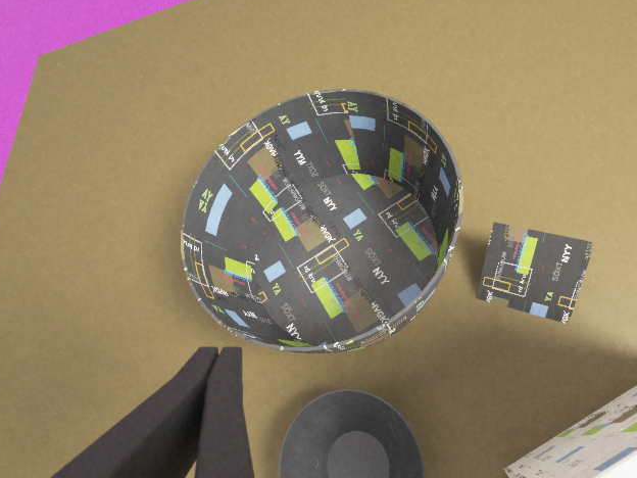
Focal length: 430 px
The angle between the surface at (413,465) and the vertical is 36°.
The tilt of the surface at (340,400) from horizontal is 54°.
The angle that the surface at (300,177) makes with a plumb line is 13°.
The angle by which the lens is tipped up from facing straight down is 30°.
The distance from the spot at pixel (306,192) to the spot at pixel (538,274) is 26.8 centimeters.
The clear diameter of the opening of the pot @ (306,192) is 25.2 centimeters.
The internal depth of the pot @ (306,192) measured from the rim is 11.8 centimeters.
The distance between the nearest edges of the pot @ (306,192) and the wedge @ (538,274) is 3.6 centimeters.
